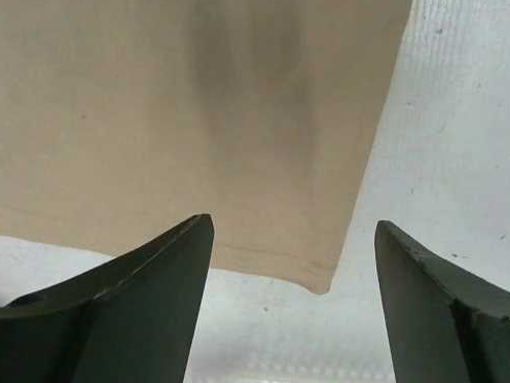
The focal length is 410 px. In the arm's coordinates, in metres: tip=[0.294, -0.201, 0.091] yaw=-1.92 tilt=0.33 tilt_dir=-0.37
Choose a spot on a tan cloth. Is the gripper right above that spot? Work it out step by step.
Tan cloth: pixel (171, 74)
Spot straight below the gripper: (297, 137)
Error right in the image: about -0.060 m
Error up in the image: about 0.034 m
Image right, in the arm's axes = (cos(yaw), sin(yaw)) = (cos(-1.92), sin(-1.92)) = (-0.342, -0.940)
Image up, in the arm's axes = (-sin(yaw), cos(yaw)) = (0.940, -0.342)
Move = error right * image right + error up * image up = -0.060 * (-0.342, -0.940) + 0.034 * (0.940, -0.342) = (0.052, 0.045) m
Target = tip + move = (0.294, -0.201) + (0.052, 0.045) = (0.346, -0.156) m
Length of the move = sqrt(0.052^2 + 0.045^2) = 0.069 m
Lined up (within 0.02 m)? 0.069 >= 0.02, so no
